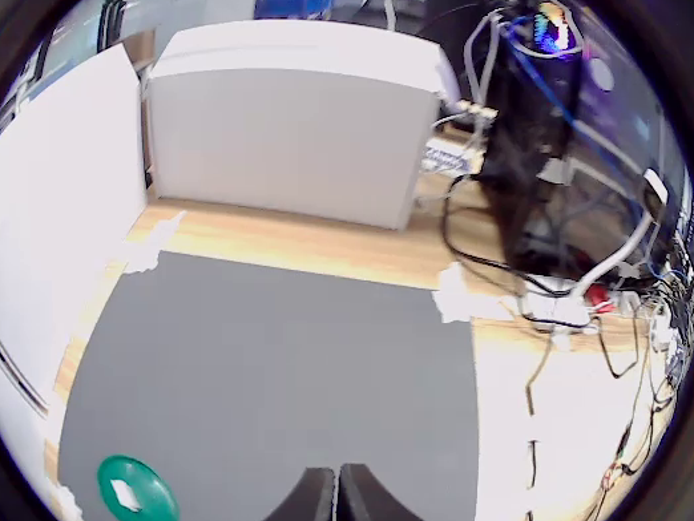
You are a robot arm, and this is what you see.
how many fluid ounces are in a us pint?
there are 16 us fluid ounces in a us pint.
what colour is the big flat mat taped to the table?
dark grey
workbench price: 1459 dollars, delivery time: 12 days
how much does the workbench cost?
the workbench costs 1459 dollars.
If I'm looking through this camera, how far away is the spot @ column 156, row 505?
roughly 18.1 cm
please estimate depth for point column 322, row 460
roughly 25.2 cm
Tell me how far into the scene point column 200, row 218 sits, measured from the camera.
roughly 44.6 cm
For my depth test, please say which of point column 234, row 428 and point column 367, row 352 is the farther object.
point column 367, row 352
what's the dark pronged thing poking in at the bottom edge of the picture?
it looks like the gripper's own fingers.
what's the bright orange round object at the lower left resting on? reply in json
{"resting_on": "grey mat", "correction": "the round object is green, not orange"}
